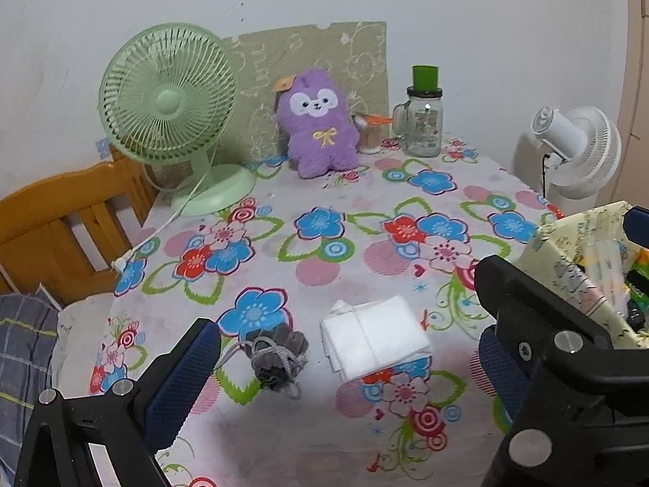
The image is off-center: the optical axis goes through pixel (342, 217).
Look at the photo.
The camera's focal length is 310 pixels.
Q: Using the camera axes x right, y forward, z up, what are the x, y, z coordinates of the green lid in mm?
A: (149, 537, 296)
Q: With the camera at the origin and axes x right, y forward, z up, what are the coordinates of the purple plush toy in mm?
A: (-54, 547, 201)
